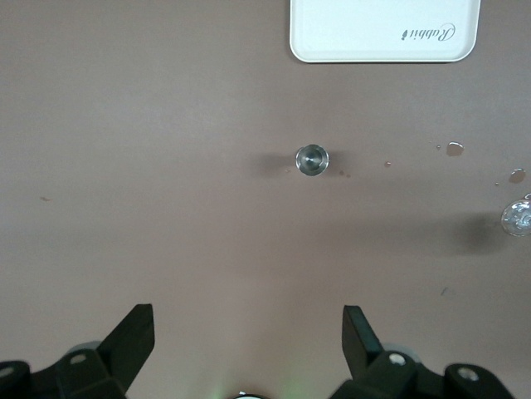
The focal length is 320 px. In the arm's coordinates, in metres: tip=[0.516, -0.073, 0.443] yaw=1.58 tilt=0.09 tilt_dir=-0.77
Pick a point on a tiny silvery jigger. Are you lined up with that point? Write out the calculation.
Tiny silvery jigger: at (312, 160)
Spot straight below the gripper: (277, 200)
Error right in the picture ≈ 0.059 m
Error up in the picture ≈ 0.076 m
Picture right, in the arm's axes = (cos(yaw), sin(yaw)) = (cos(1.58), sin(1.58)) = (-0.009, 1.000)
Picture up, in the arm's axes = (-sin(yaw), cos(yaw)) = (-1.000, -0.009)
Move = error right * picture right + error up * picture up = 0.059 * (-0.009, 1.000) + 0.076 * (-1.000, -0.009) = (-0.077, 0.058) m
New position = tip + move = (0.516, -0.073) + (-0.077, 0.058) = (0.439, -0.015) m
Length of the move = sqrt((-0.077)^2 + 0.058^2) = 0.096 m
Lined up (within 0.02 m)? 0.096 >= 0.02, so no
